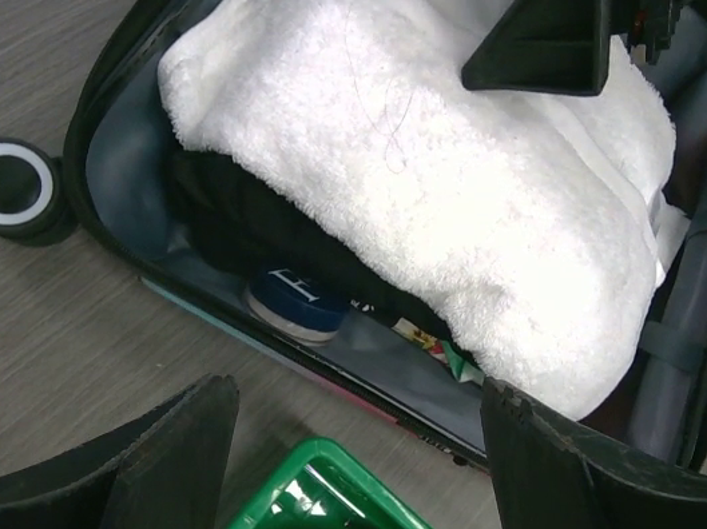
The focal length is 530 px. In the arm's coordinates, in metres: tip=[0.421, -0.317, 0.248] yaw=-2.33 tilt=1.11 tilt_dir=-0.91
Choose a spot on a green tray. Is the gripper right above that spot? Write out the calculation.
Green tray: pixel (321, 493)
Where the gripper would land: (264, 416)
Error right in the picture ≈ 0.040 m
Error up in the picture ≈ -0.052 m
Picture right, in the arm's axes = (cos(yaw), sin(yaw)) = (cos(-2.33), sin(-2.33)) = (-0.688, -0.725)
Picture up, in the arm's axes = (-sin(yaw), cos(yaw)) = (0.725, -0.688)
Move = error right × picture right + error up × picture up = 0.040 × (-0.688, -0.725) + (-0.052) × (0.725, -0.688) = (-0.065, 0.007) m
New position = tip + move = (0.421, -0.317) + (-0.065, 0.007) = (0.356, -0.310) m
Length of the move = √((-0.065)² + 0.007²) = 0.065 m
Lined up (within 0.02 m)? 0.065 ≥ 0.02, so no
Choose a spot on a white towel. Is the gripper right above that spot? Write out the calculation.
White towel: pixel (505, 206)
Where the gripper would land: (264, 416)
Error right in the picture ≈ 0.112 m
Error up in the picture ≈ 0.112 m
Picture right, in the arm's axes = (cos(yaw), sin(yaw)) = (cos(-2.33), sin(-2.33)) = (-0.688, -0.725)
Picture up, in the arm's axes = (-sin(yaw), cos(yaw)) = (0.725, -0.688)
Move = error right × picture right + error up × picture up = 0.112 × (-0.688, -0.725) + 0.112 × (0.725, -0.688) = (0.004, -0.158) m
New position = tip + move = (0.421, -0.317) + (0.004, -0.158) = (0.425, -0.475) m
Length of the move = √(0.004² + (-0.158)²) = 0.158 m
Lined up (within 0.02 m)? 0.158 ≥ 0.02, so no
